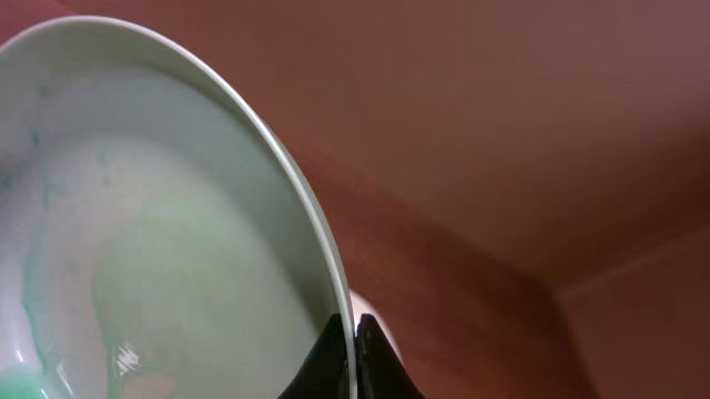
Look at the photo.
The depth gap between the spot at (449, 74) and the farther spot at (408, 192) is 6.2 in.
From the viewpoint of this photo, the spot at (594, 285) is 30.9 in away.
Seen from the camera, the spot at (503, 81) lies at a depth of 19.8 in.
